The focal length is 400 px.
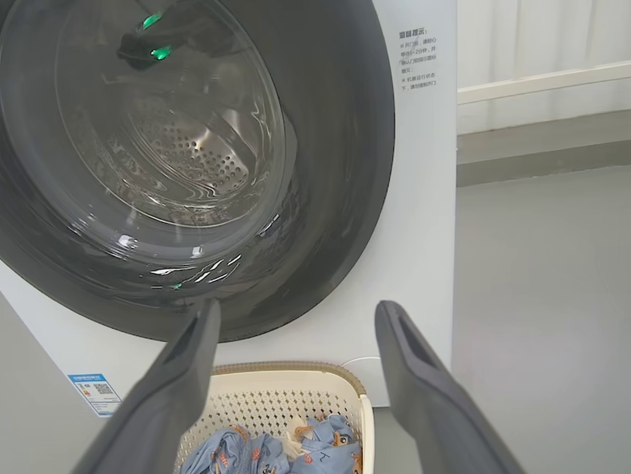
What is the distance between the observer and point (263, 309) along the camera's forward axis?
440 mm

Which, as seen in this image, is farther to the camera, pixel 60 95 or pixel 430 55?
pixel 60 95

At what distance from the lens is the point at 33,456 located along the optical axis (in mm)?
625

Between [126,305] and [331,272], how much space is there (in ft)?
0.864

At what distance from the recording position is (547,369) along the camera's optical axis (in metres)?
0.632

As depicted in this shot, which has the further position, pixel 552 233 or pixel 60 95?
pixel 552 233

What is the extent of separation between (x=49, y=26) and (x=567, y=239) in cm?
100.4

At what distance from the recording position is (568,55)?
1230 millimetres

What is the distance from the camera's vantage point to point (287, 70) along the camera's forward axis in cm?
34.1

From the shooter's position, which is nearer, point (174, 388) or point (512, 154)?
point (174, 388)

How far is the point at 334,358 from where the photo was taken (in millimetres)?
538

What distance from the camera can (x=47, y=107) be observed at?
417mm

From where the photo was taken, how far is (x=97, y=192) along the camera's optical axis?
1.534 ft

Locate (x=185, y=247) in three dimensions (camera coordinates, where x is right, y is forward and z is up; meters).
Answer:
(-0.165, 0.487, -0.013)

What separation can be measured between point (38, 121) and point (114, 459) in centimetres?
47.9

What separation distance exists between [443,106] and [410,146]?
0.043 meters

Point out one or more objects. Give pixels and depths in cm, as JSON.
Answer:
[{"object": "clothes", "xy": [327, 471], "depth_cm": 43.7}, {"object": "door", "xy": [351, 119], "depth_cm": 33.7}, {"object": "basket", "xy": [286, 381], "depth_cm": 54.6}]

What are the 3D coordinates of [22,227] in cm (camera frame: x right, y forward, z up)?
(-34.5, 43.9, 1.3)
